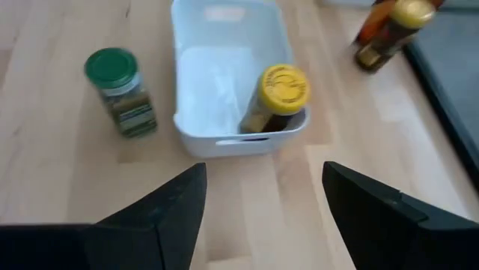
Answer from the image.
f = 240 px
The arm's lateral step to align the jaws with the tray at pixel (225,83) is 30 mm to the left.
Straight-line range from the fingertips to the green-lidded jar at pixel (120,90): 167 mm.
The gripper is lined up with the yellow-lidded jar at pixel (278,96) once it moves 26 mm to the right and 9 mm up.
